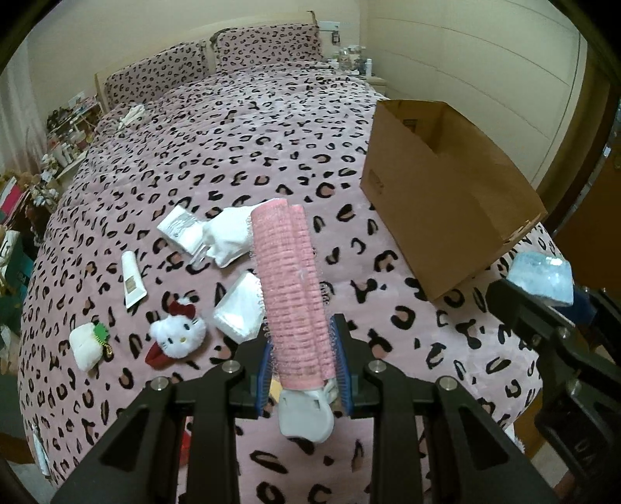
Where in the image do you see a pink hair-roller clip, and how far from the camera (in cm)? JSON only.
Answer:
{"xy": [289, 287], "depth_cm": 9.2}

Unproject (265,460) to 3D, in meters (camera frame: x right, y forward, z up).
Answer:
(-0.043, 0.193, -0.227)

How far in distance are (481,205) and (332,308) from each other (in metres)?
0.279

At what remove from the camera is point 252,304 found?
10.69 inches

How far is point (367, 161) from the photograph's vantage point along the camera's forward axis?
33.6 centimetres

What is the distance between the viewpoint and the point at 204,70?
1.090 meters

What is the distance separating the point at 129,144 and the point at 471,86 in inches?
63.19

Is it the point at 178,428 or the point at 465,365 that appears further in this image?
the point at 465,365

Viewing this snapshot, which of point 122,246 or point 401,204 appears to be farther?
point 122,246

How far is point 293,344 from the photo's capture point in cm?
8.8

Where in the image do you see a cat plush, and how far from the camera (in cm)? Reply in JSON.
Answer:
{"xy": [179, 333], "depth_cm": 24.3}

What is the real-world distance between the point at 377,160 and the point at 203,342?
345 mm

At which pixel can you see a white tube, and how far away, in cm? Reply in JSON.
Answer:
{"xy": [133, 279], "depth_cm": 30.5}

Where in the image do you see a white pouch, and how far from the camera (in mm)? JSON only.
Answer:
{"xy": [239, 310], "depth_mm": 267}

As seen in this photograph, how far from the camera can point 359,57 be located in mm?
1340

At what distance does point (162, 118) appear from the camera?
0.778 metres

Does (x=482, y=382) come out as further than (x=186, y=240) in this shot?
No

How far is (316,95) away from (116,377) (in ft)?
3.283

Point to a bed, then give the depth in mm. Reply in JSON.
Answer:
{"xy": [272, 128], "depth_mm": 565}

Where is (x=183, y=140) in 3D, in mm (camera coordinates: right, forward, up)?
(-352, 573, 345)

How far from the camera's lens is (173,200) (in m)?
0.419

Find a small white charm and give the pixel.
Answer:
[87,343]

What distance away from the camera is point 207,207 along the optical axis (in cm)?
40.0
